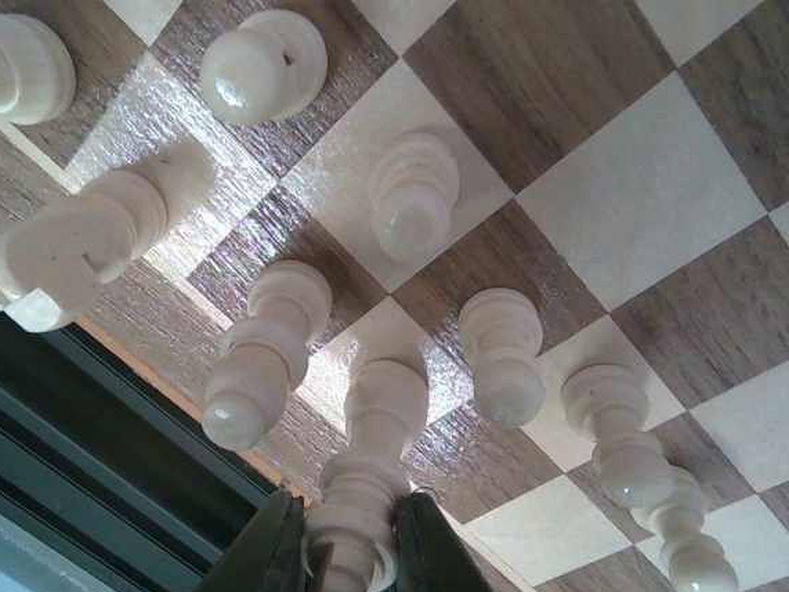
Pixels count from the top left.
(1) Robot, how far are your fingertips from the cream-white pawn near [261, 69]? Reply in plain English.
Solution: Straight-line range from the fingertips to the cream-white pawn near [261, 69]: 2.9 in.
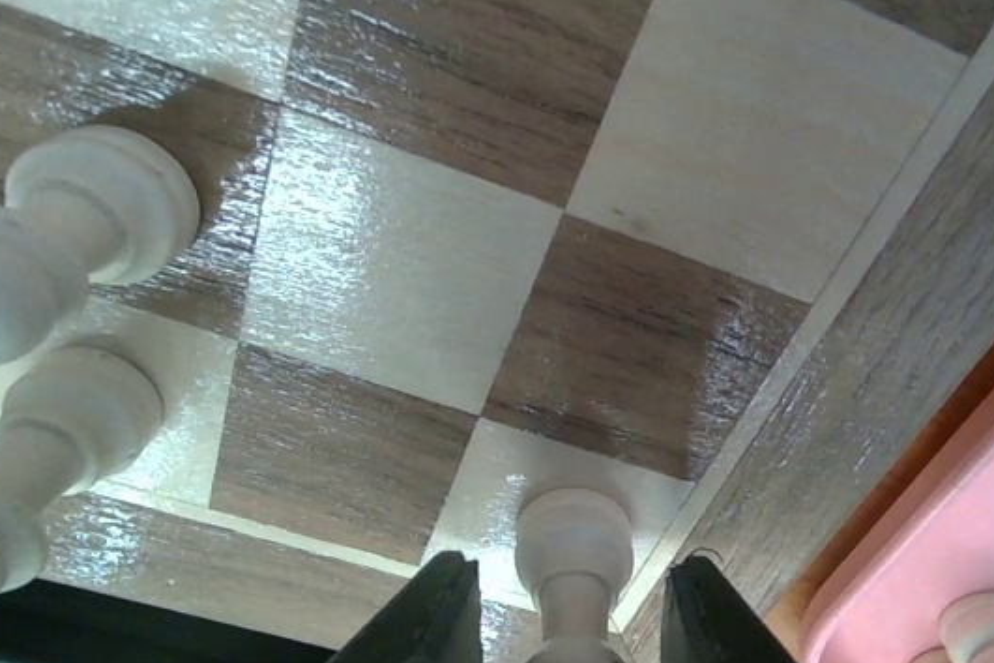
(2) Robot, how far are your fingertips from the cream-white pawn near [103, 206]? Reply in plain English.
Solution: Straight-line range from the fingertips to the cream-white pawn near [103, 206]: 2.8 in.
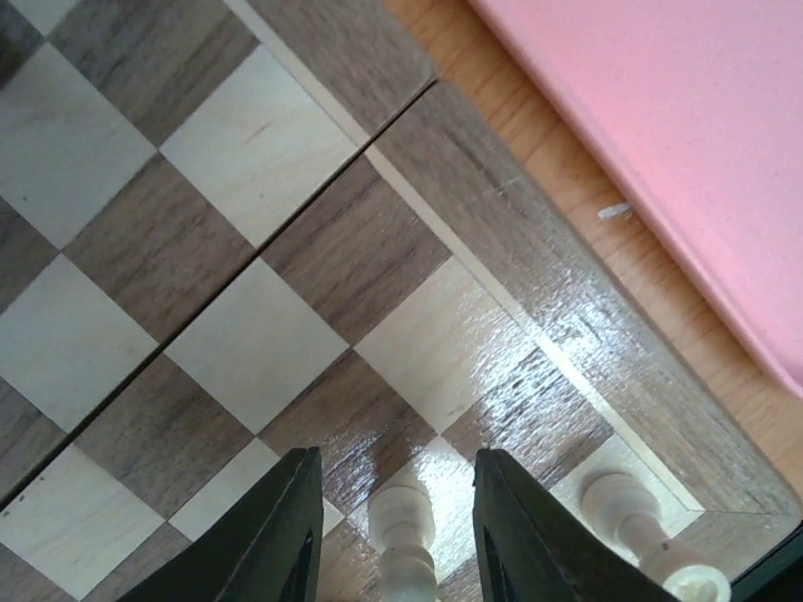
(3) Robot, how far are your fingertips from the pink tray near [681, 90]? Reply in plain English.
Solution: Straight-line range from the fingertips to the pink tray near [681, 90]: 4.7 in.
